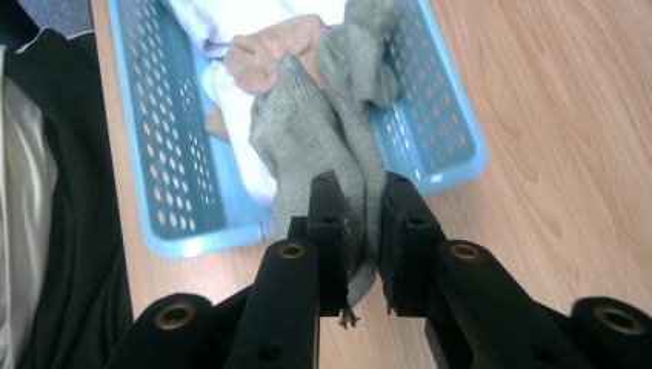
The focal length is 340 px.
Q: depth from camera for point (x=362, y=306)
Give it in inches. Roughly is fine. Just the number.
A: 10
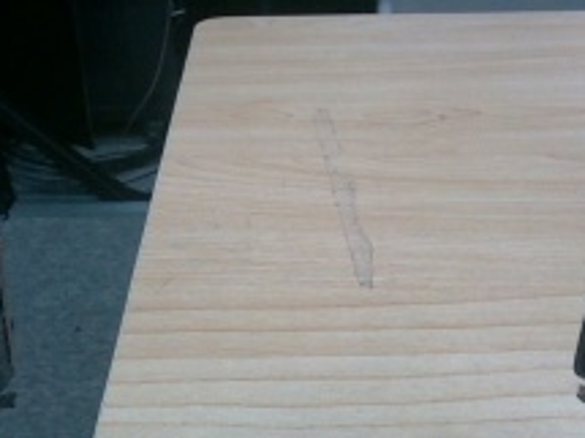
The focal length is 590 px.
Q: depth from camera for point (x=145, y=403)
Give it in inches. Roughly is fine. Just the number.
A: 7
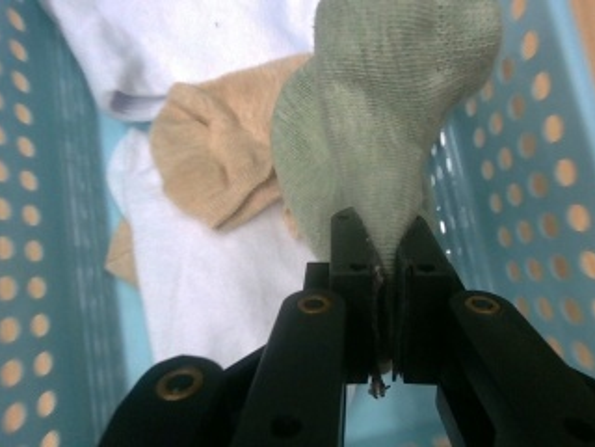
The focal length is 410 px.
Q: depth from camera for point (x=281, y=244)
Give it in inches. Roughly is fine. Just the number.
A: 7
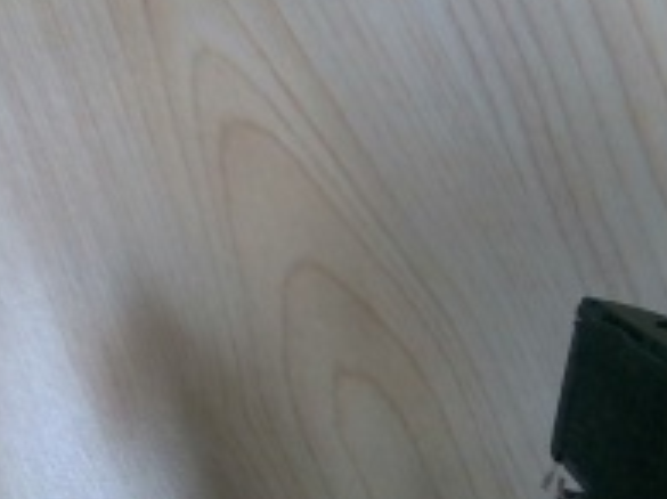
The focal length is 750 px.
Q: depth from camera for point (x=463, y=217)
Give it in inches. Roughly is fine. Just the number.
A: 6
